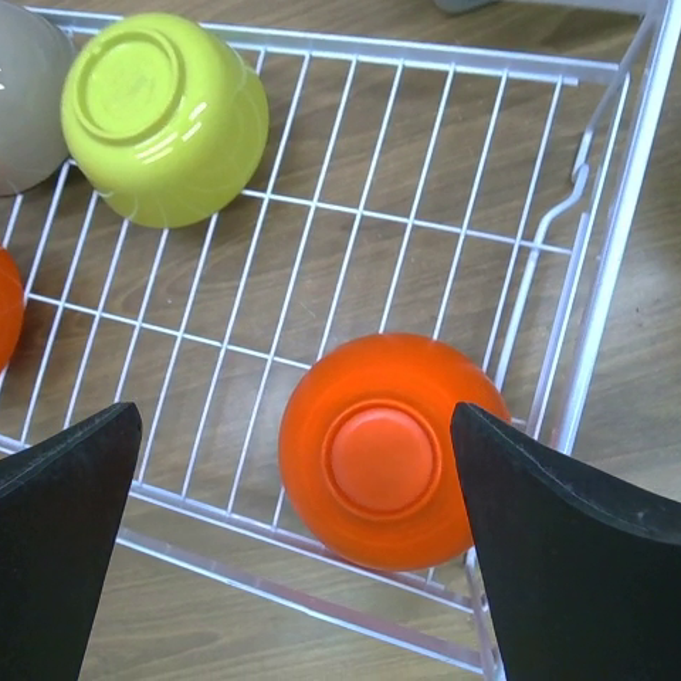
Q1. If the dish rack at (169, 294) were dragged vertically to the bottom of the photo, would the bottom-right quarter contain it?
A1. no

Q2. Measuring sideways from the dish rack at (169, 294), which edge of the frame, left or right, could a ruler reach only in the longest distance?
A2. right

